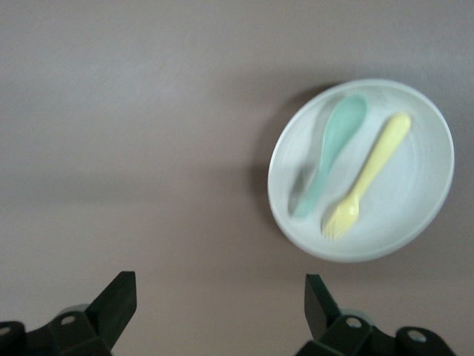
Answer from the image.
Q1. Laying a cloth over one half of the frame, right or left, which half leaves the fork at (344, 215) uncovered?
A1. Left.

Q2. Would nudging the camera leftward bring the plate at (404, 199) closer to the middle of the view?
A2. No.

